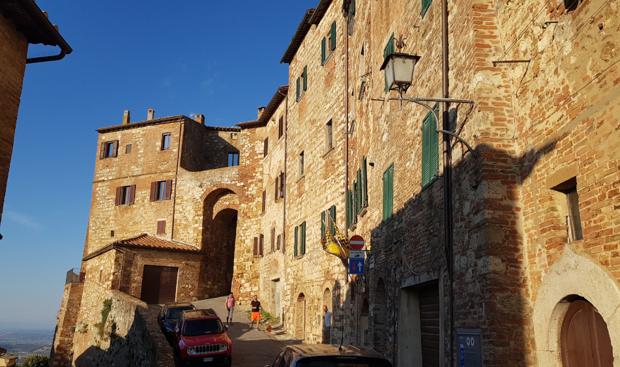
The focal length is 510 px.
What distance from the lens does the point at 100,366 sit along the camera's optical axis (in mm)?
21047

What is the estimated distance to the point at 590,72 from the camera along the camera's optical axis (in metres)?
5.32

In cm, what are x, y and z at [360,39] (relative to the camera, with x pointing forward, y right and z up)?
(1625, 161, 455)

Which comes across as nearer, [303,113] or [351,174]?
[351,174]

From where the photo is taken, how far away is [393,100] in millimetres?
11711

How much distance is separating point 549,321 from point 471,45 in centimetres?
379

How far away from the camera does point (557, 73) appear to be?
5906 millimetres

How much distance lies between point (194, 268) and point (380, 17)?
20.0 m

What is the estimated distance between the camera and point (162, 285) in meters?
27.2

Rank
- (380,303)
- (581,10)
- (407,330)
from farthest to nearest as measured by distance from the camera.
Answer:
(380,303) → (407,330) → (581,10)

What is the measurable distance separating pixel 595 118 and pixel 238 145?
106ft

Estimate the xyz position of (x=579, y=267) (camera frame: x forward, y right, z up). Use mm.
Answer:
(5219, 2737, -853)

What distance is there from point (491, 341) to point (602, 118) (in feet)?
9.35

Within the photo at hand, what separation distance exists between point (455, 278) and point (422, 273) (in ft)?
4.95

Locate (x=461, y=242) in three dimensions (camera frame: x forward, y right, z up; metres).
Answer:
(7.33, 2.15, -0.84)

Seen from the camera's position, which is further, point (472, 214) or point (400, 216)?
point (400, 216)

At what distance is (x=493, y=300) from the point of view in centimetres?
625

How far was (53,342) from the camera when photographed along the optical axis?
1113 inches

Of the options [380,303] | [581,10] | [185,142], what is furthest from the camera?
[185,142]

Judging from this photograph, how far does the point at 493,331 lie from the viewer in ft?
20.3

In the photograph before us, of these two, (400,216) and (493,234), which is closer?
(493,234)

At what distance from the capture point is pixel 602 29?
5.18 metres

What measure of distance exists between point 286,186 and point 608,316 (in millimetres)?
20508
